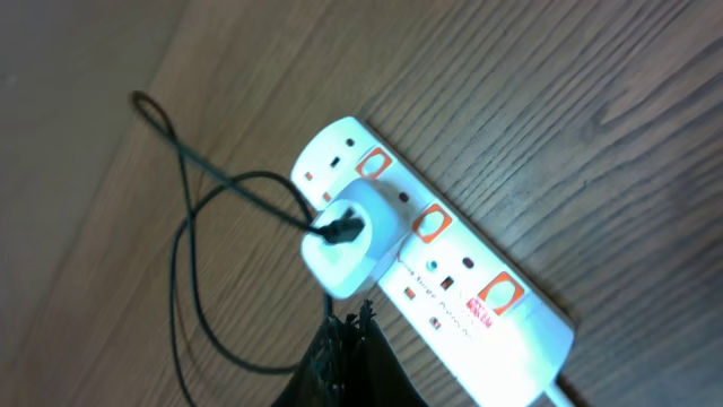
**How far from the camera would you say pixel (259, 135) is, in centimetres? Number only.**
32.9

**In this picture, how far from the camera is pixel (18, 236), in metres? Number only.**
0.472

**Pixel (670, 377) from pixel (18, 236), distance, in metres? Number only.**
0.664

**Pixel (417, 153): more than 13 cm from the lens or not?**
yes

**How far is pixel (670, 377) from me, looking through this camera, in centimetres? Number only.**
17.9

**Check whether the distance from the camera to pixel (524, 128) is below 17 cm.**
no

